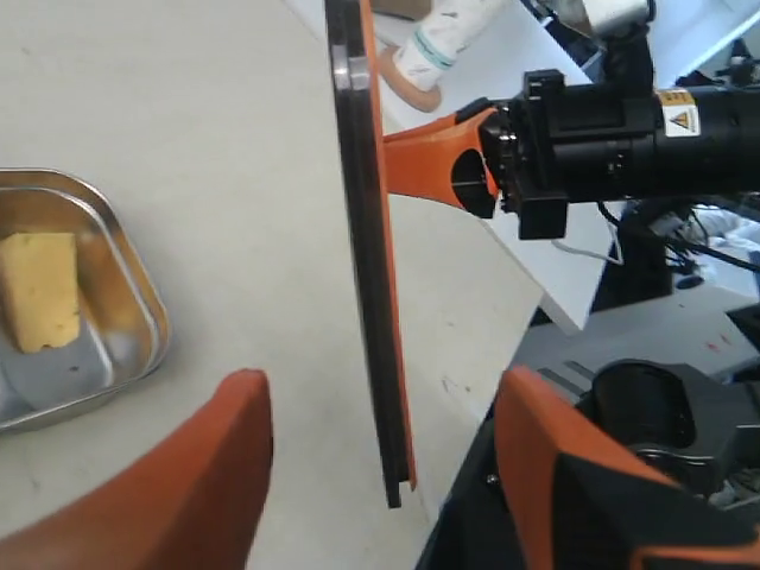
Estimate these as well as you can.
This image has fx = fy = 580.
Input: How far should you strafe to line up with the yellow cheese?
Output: left 20.2 cm
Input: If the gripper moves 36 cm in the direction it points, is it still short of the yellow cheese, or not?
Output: no
